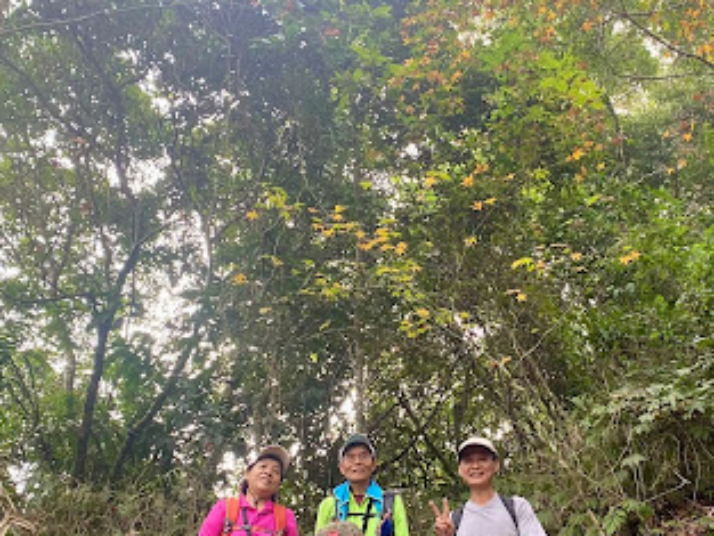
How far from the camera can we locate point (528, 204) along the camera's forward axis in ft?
29.4

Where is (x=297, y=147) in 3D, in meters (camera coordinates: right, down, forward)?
(-0.62, -1.33, 9.79)

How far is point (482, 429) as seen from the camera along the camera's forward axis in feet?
28.1

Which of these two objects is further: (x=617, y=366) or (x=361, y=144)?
(x=361, y=144)

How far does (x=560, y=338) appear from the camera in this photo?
25.8ft

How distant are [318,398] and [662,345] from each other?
12.1ft

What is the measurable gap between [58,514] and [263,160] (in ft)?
13.9

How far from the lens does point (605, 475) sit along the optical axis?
621cm

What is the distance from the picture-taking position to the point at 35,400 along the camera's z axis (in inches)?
362

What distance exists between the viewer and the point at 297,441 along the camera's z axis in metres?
8.93

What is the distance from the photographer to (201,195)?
9.97 metres

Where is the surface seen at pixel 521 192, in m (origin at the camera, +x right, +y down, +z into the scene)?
(1.76, -0.80, 8.98)

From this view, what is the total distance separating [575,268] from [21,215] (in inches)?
246

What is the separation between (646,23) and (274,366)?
531cm

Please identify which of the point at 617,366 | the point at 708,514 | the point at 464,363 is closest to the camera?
the point at 708,514

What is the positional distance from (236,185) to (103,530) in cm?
394

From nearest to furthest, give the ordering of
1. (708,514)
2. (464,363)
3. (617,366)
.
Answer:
(708,514) → (617,366) → (464,363)

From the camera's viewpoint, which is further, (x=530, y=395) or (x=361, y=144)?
(x=361, y=144)

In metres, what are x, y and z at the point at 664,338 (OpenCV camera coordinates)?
(2.62, 0.60, 6.92)

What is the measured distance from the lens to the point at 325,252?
9351 mm

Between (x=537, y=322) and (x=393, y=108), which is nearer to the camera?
(x=537, y=322)

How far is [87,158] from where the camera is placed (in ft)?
33.4

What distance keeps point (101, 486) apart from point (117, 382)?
1259 mm
